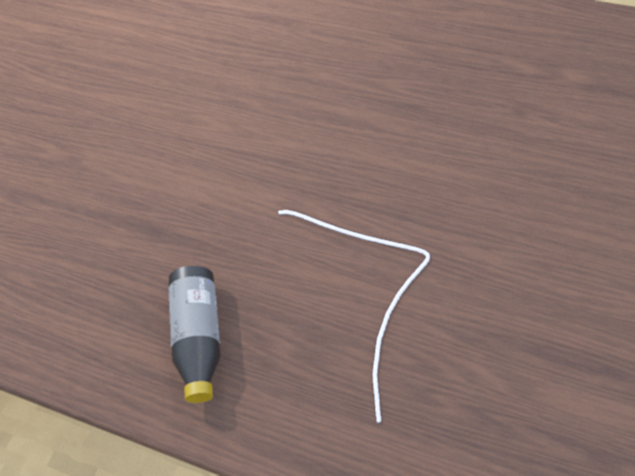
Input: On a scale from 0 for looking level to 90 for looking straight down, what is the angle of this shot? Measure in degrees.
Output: 57 deg
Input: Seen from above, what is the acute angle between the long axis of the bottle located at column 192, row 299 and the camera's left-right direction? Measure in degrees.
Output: 81 deg
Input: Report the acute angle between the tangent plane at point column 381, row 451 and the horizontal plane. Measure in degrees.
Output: 0 deg
